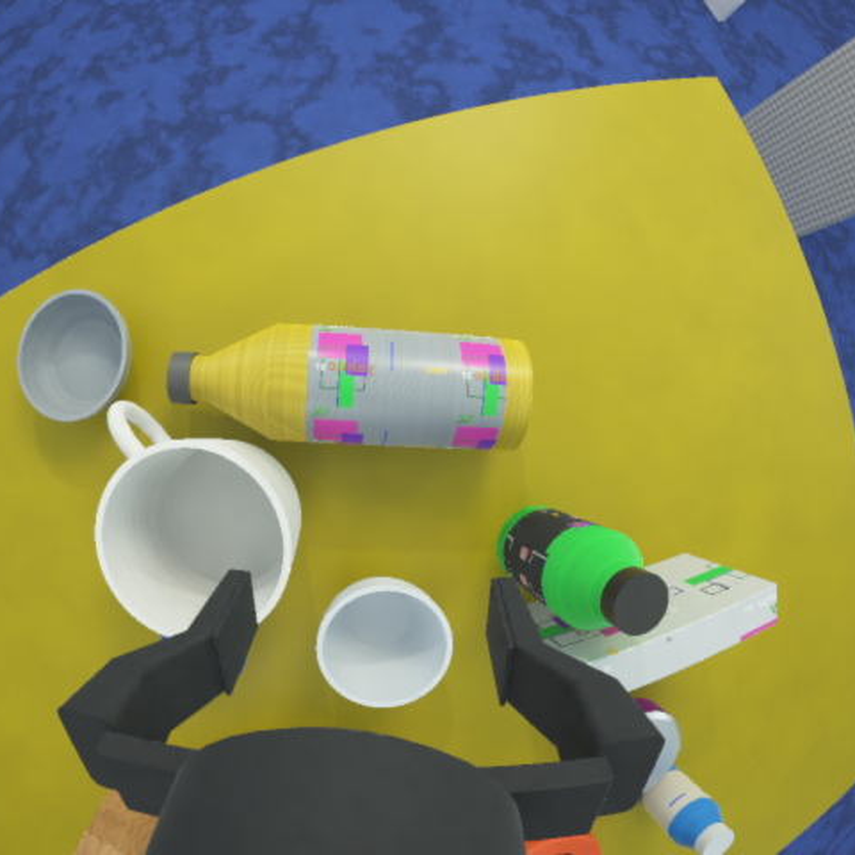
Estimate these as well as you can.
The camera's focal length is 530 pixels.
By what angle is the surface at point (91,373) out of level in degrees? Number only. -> 0
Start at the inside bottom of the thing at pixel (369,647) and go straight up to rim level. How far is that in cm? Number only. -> 5.4
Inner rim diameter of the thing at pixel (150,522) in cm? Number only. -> 9.1
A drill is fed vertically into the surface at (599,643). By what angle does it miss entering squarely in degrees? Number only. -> 90
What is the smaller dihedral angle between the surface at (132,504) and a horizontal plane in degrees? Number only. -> 89
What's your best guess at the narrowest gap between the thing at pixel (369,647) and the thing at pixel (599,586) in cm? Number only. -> 5.0
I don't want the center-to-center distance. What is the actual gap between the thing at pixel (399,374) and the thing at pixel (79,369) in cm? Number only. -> 3.2
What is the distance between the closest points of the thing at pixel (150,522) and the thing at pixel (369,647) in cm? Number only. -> 3.0
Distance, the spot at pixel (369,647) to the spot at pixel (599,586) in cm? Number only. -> 16.8
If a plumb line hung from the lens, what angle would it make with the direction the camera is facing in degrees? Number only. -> 10
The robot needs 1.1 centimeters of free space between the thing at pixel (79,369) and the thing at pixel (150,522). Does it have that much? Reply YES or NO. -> YES
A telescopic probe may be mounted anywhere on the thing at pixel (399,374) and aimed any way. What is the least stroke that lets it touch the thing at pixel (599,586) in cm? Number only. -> 4.5
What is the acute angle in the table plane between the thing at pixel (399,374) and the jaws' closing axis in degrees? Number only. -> 2
